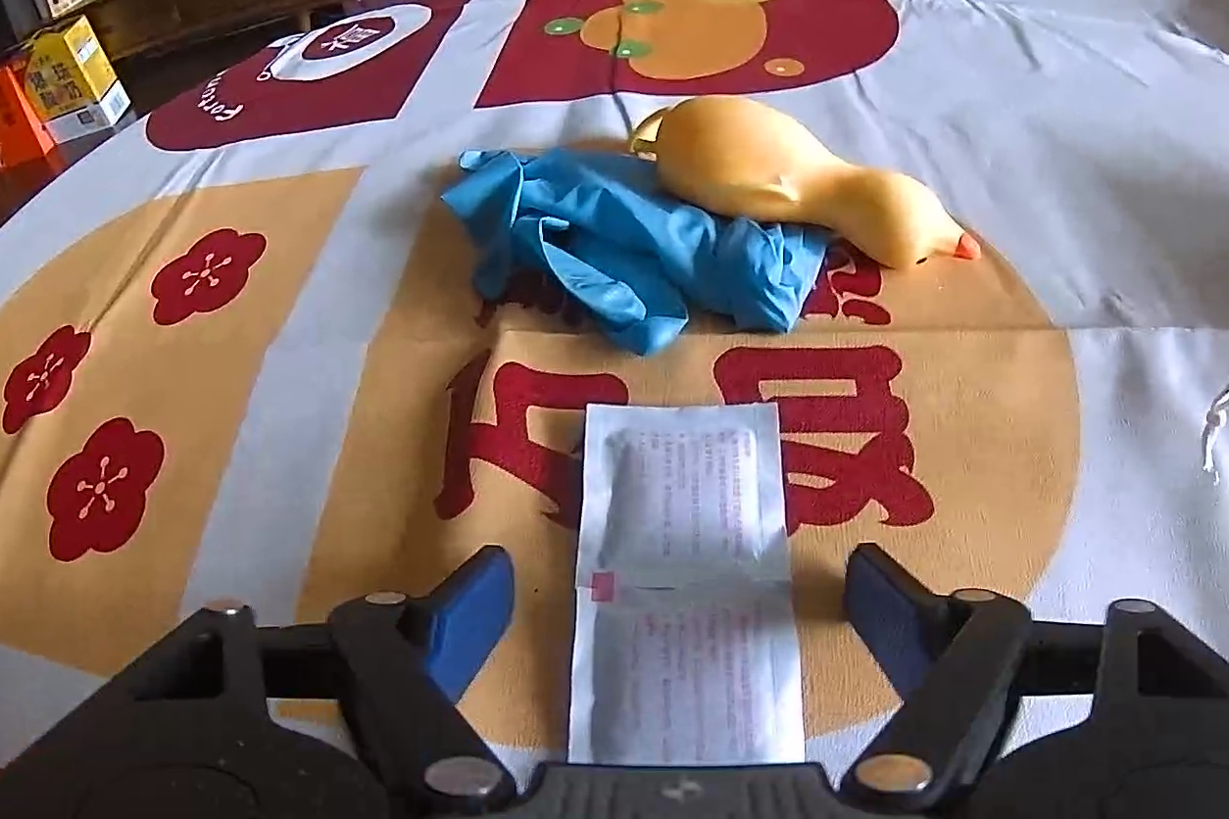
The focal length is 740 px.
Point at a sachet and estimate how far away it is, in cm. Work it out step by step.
Pixel: (688, 595)
Edges: (575, 585), (789, 585)
Span in the image = 789 − 575 = 214 px
True span ≈ 4.8 cm
Distance from the camera = focal length × true span ÷ span in the image = 740 × 4.8 ÷ 214 = 16.6 cm
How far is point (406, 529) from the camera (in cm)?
17.3
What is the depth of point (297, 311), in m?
0.23
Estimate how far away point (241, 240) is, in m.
0.26
